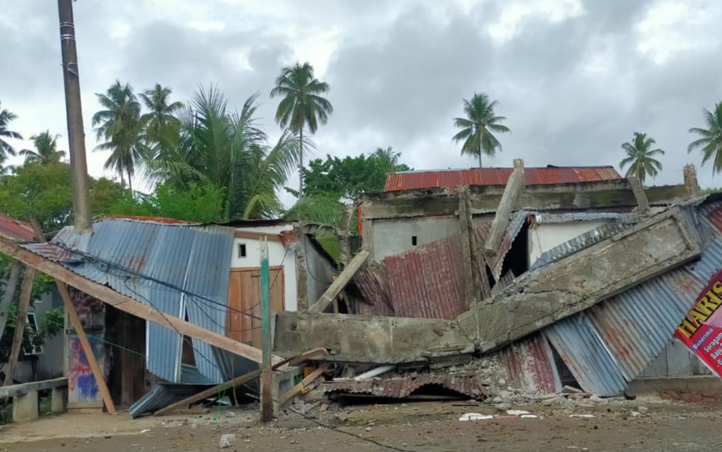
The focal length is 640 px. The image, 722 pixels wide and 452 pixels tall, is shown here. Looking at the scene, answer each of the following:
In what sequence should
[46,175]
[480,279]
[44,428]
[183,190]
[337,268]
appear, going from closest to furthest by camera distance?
[44,428]
[480,279]
[337,268]
[183,190]
[46,175]

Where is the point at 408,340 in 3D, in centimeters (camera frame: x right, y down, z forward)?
(78, 191, 1073)

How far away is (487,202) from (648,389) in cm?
475

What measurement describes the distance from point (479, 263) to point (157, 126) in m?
13.6

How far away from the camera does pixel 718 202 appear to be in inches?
431

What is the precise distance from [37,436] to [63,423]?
3.95 feet

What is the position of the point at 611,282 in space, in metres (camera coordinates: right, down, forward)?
(4.02, 0.90, 10.34)

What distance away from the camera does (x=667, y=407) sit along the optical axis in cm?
922

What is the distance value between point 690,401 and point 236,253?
816 cm

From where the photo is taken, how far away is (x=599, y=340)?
10.1 m

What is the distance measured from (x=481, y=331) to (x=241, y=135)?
11.7 m

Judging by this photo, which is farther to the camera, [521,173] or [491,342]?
[521,173]

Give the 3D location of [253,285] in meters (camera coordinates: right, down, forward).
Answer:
(-2.04, 1.13, 12.27)

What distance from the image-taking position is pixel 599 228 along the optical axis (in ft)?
38.0

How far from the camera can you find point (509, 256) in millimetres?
12406

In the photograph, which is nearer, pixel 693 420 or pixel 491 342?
pixel 693 420

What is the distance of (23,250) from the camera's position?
10.0 metres

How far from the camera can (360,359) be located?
10706 millimetres

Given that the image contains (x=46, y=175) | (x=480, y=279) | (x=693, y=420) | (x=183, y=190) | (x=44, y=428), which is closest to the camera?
(x=693, y=420)

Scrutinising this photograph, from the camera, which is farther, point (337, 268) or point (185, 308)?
point (337, 268)

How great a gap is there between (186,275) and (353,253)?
12.3 ft

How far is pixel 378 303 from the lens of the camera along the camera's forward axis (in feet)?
40.7

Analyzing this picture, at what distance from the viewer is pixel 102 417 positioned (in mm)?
10693
